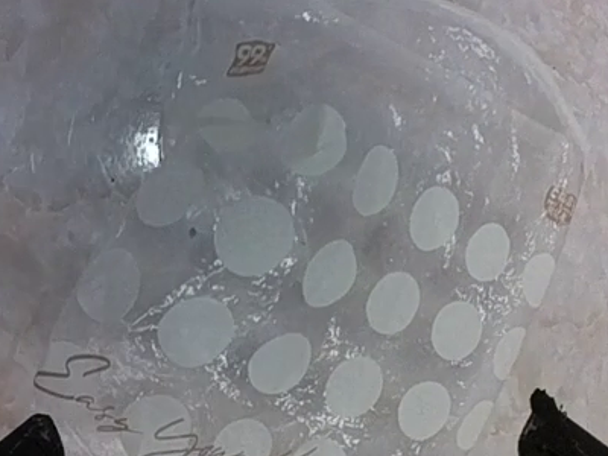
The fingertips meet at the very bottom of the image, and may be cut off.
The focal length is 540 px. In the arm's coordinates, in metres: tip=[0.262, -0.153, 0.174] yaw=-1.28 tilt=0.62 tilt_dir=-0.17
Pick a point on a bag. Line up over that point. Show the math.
Bag: at (313, 271)
Spot straight below the gripper: (201, 336)
Error right in the image ~ 0.046 m
Error up in the image ~ 0.025 m
Image right, in the arm's axes = (cos(yaw), sin(yaw)) = (cos(-1.28), sin(-1.28)) = (0.287, -0.958)
Image up, in the arm's axes = (-sin(yaw), cos(yaw)) = (0.958, 0.287)
Move = error right * image right + error up * image up = 0.046 * (0.287, -0.958) + 0.025 * (0.958, 0.287) = (0.037, -0.037) m
Target = tip + move = (0.262, -0.153) + (0.037, -0.037) = (0.299, -0.190) m
Distance to move = sqrt(0.037**2 + (-0.037)**2) = 0.052 m
Lined up to begin with (within 0.02 m)? 0.052 >= 0.02, so no
